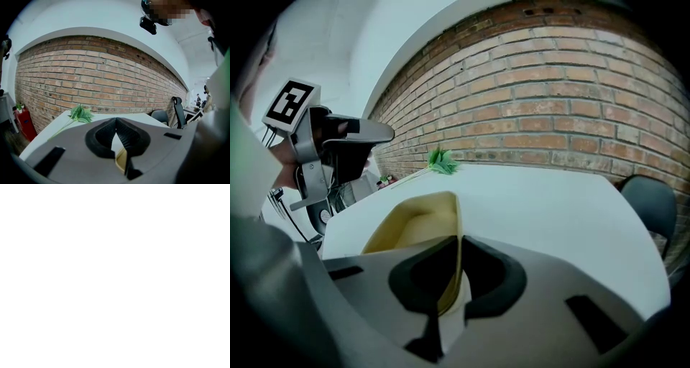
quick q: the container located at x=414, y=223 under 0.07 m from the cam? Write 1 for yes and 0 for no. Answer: 0
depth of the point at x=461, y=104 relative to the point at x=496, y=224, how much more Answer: 0.238 m
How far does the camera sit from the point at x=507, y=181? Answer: 0.303 m
